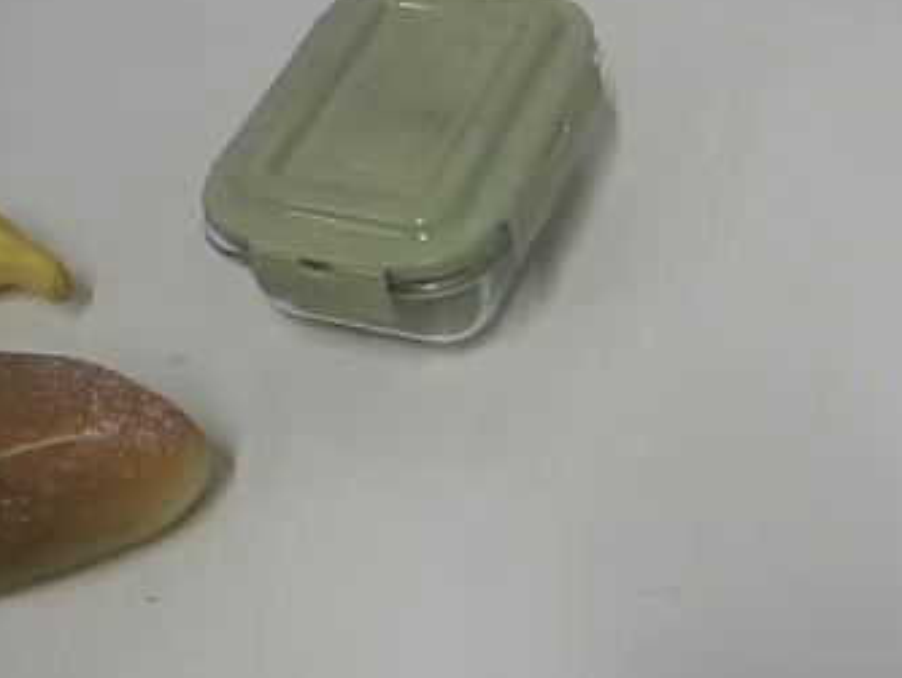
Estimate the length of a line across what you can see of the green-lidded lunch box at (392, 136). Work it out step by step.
True size ≈ 10.4 cm
Endpoints: (282, 76), (545, 220)
Size in the image = √((545 − 282)² + (220 − 76)²) = 300 px
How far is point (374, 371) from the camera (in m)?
0.448
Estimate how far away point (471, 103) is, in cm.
43.5
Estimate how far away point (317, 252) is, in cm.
40.4
